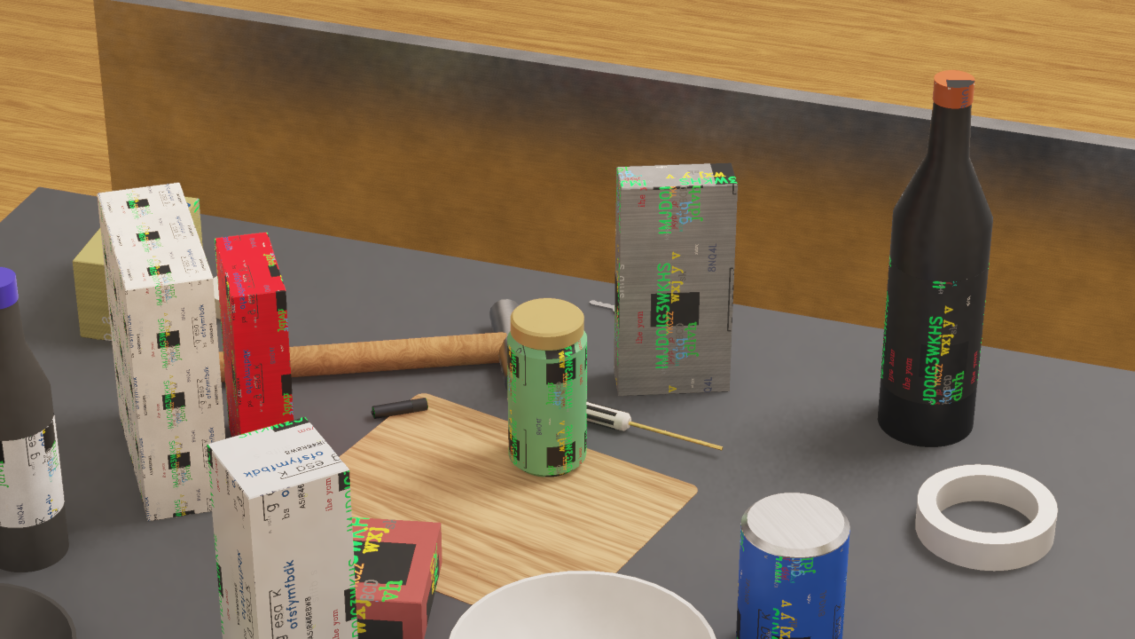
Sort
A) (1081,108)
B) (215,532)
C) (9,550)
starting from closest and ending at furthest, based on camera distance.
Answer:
(215,532) < (9,550) < (1081,108)

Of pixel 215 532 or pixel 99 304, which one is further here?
pixel 99 304

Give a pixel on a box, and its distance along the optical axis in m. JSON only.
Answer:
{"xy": [254, 334], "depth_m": 1.943}

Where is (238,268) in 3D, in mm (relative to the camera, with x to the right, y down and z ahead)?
(-245, -38, 1959)

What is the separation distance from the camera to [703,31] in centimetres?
437.0

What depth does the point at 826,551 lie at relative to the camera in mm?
1761

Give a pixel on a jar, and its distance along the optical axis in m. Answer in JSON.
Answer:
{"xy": [547, 387], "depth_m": 1.974}

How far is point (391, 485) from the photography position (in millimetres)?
2013

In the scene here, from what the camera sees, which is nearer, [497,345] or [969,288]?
[969,288]

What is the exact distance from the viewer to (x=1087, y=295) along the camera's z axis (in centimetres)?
231.4

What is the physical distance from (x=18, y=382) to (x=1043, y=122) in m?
2.530

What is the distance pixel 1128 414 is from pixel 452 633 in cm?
63.8

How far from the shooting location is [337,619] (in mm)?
1749

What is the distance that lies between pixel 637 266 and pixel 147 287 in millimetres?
403

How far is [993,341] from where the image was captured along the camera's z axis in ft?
7.767

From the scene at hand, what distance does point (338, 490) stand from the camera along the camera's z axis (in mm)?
1699

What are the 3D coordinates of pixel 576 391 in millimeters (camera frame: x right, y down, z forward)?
(7, 55, 1988)

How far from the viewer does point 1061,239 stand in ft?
7.530

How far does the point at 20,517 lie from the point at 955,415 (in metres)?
0.718
